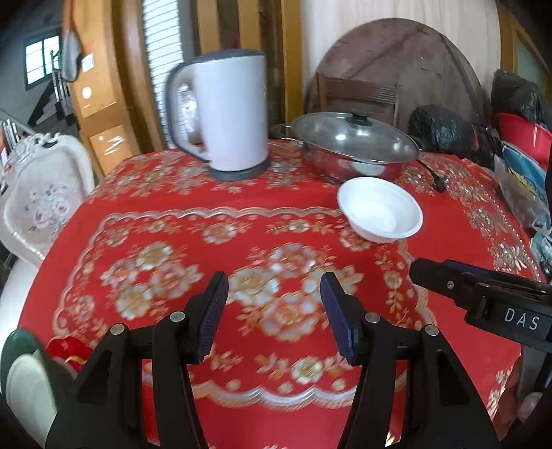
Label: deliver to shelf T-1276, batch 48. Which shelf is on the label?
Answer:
Shelf T-1276.
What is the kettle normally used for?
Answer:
It is used for boiling water.
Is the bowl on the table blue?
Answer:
No, the bowl is white.
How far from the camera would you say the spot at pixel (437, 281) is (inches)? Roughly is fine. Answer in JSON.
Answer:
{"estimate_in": 4}
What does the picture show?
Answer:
A black gripper reaches over a table with a floral cloth, on which stand a kettle, a lidded pan and a bowl, with chairs and household clutter around it.
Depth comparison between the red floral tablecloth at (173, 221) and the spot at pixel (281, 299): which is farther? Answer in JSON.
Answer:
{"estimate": "red floral tablecloth at (173, 221)"}
